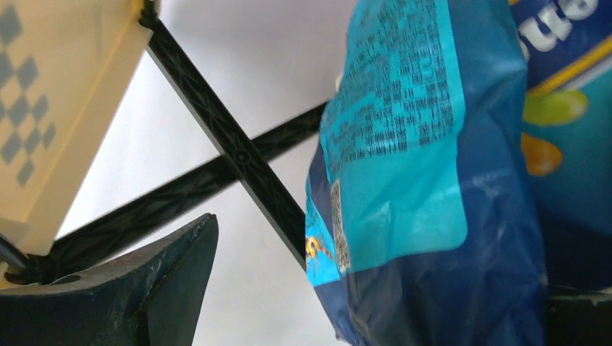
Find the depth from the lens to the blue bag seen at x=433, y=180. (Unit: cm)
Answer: 7
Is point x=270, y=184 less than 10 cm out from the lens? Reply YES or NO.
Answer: NO
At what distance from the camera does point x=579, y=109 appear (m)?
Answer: 0.09
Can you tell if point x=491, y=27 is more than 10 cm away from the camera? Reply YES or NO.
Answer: NO
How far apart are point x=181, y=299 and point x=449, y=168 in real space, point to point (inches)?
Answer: 4
